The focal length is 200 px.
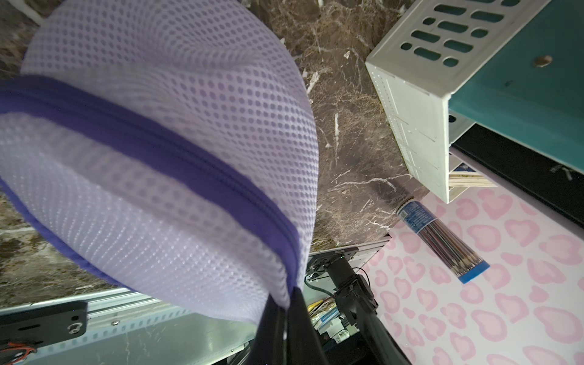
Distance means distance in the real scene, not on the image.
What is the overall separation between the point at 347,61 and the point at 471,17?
0.10 metres

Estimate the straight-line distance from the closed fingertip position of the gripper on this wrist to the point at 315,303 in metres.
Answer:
0.85

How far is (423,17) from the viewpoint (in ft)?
0.60

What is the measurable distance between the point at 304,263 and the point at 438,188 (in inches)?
14.44

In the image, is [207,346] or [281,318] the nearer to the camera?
[281,318]

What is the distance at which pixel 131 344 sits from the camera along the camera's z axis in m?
0.37

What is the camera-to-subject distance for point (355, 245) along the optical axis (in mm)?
613

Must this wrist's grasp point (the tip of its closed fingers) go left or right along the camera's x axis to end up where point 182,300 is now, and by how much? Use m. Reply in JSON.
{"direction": "left", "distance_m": 0.056}

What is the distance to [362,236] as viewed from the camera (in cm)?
58.9

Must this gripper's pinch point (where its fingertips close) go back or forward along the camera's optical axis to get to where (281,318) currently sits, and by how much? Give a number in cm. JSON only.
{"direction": "back", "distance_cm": 2.1}

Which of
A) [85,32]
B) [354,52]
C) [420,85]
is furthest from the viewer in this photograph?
[354,52]

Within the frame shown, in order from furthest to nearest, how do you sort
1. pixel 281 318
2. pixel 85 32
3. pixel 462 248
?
pixel 462 248
pixel 85 32
pixel 281 318

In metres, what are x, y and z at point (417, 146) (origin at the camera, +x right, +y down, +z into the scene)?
(0.180, -0.045, 0.278)

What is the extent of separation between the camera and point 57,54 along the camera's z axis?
92 mm

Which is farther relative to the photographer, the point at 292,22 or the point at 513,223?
the point at 513,223

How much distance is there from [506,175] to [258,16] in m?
0.25

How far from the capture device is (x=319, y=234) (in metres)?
0.44

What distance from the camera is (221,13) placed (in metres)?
0.11

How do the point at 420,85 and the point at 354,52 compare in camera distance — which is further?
the point at 354,52

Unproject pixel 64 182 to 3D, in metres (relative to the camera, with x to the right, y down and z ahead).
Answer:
(-0.077, 0.000, 0.071)

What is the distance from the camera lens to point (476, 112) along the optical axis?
147mm

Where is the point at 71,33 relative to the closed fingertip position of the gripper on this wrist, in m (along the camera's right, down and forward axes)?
(-0.098, -0.115, -0.002)

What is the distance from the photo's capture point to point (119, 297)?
272 millimetres

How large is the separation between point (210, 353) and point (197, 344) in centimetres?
14.1

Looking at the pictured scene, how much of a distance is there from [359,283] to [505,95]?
46.8cm

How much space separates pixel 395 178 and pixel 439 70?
304mm

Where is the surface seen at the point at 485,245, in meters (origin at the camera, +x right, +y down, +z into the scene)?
(0.578, 0.172, 0.587)
